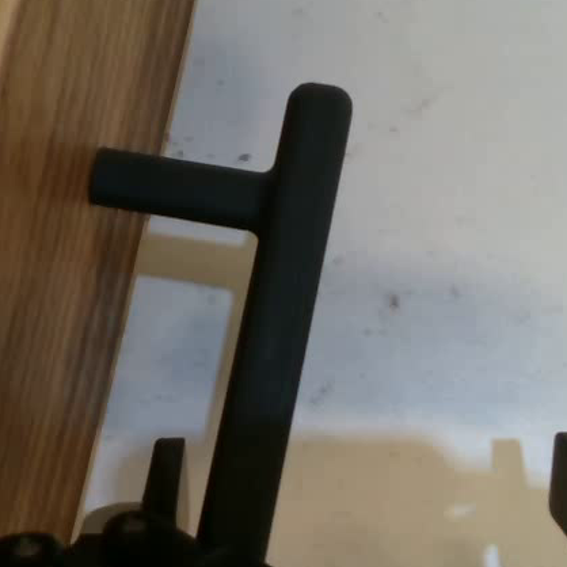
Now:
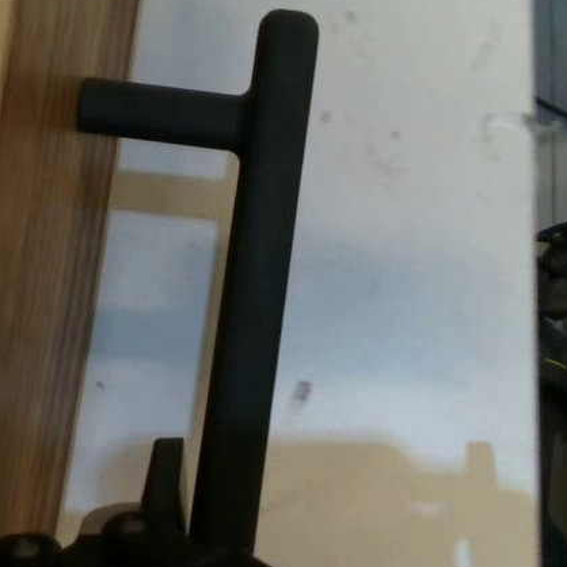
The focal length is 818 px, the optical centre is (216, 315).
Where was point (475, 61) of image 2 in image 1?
out of view
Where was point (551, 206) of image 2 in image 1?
out of view
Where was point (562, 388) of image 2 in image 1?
out of view
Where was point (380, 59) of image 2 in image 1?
out of view
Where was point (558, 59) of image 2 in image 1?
out of view
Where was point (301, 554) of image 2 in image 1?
out of view
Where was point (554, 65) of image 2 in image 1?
out of view
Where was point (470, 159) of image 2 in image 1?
out of view
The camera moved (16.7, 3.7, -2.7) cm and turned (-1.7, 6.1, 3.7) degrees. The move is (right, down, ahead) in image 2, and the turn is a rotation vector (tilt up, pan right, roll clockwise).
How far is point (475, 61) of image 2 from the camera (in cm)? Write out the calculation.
Match in image 1: out of view, so can't triangulate
Depth ≈ 26.9 cm
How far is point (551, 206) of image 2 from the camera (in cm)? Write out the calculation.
Match in image 1: out of view, so can't triangulate
Depth ≈ 82.4 cm
